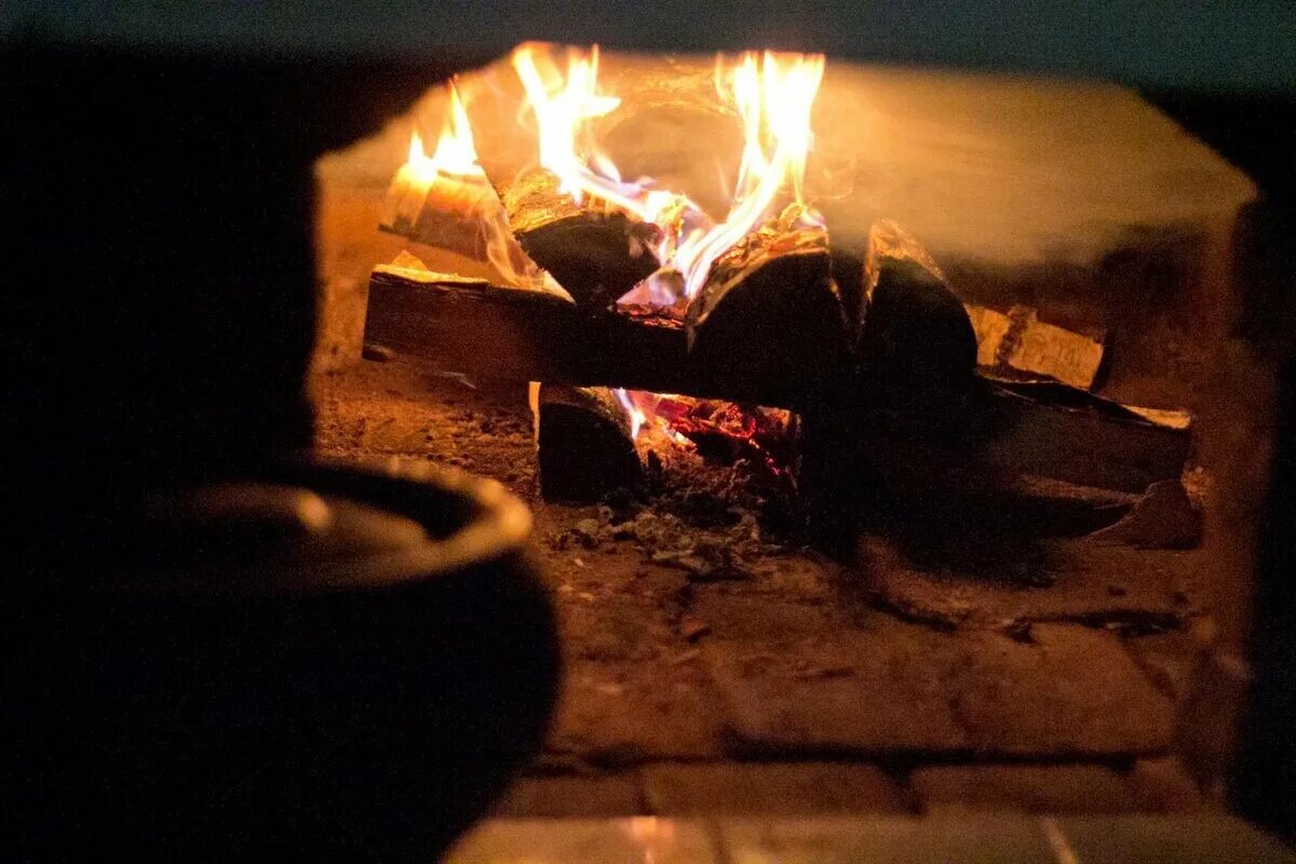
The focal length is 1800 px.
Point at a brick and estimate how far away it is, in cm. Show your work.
Position in the image: (941, 694)
Edges: (715, 687), (1171, 706)
Apparent size = √((1171 − 715)² + (706 − 687)²) = 456 px
Physical size ≈ 21.4 cm
Depth = focal length × physical size ÷ apparent size = 1800 × 21.4 ÷ 456 = 84.5 cm
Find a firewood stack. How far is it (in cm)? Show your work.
Position in the image: (780, 359)
Edges: (372, 300), (1188, 436)
Apparent size = √((1188 − 372)² + (436 − 300)²) = 827 px
Physical size ≈ 44.5 cm
Depth = focal length × physical size ÷ apparent size = 1800 × 44.5 ÷ 827 = 96.9 cm
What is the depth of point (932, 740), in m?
0.808
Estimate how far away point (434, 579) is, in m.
0.581
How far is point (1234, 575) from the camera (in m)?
0.801
